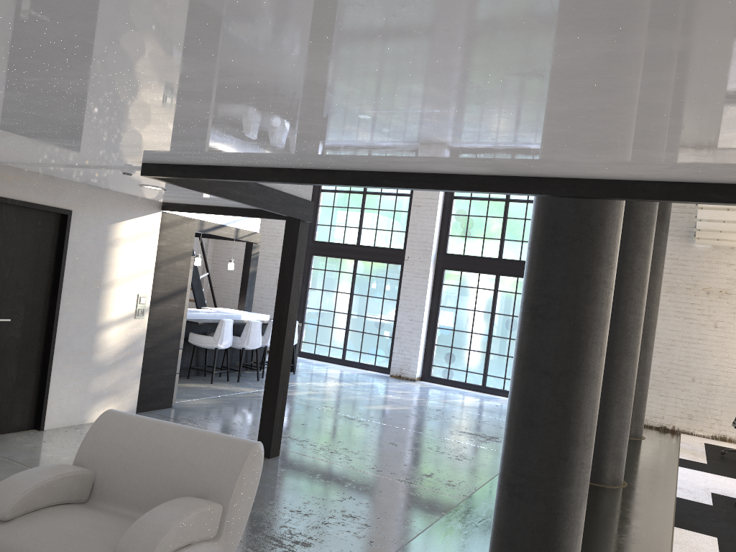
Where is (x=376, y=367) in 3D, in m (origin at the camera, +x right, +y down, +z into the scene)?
(0.17, 1.64, 12.82)

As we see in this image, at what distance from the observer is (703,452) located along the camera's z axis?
28.7 feet

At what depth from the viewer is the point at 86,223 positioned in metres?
5.96

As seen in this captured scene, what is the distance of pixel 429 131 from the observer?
2417mm

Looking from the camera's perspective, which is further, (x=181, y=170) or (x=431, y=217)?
(x=431, y=217)

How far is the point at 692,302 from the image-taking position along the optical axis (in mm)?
10113

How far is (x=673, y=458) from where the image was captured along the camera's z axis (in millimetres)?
8086

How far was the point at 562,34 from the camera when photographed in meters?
1.43

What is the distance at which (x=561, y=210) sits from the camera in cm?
367

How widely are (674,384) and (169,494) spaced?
9.10m

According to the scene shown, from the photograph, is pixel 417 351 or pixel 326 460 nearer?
pixel 326 460

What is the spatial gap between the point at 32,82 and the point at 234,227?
28.0 feet

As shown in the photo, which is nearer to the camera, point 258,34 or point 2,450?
point 258,34

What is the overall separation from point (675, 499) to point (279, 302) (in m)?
4.28

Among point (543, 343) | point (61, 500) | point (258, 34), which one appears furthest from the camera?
point (543, 343)

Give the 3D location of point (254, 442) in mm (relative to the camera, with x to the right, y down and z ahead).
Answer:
(-597, 826, 3361)

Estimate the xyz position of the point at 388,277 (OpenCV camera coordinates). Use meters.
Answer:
(0.41, -0.18, 12.89)

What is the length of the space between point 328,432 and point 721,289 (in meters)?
6.77

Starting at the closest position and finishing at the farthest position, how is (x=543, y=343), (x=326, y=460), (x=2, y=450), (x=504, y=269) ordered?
1. (x=543, y=343)
2. (x=2, y=450)
3. (x=326, y=460)
4. (x=504, y=269)

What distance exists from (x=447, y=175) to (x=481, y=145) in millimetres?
668

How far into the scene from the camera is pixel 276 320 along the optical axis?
19.3 feet

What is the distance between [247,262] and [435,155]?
29.5 feet

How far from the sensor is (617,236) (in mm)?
3697
